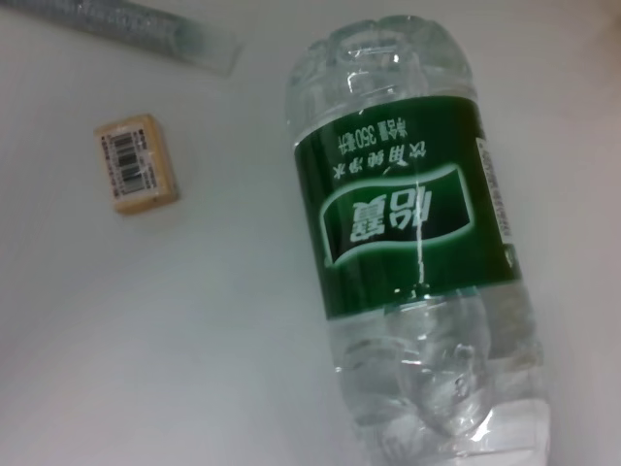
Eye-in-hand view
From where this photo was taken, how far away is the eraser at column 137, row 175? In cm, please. It's 21.2cm away.
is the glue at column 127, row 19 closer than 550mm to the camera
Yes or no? yes
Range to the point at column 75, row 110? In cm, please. Around 23.0cm.
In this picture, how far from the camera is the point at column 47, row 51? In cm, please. Depth: 23.5cm.
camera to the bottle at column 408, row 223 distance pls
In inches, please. Close to 6.2in.
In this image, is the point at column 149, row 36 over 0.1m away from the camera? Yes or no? yes
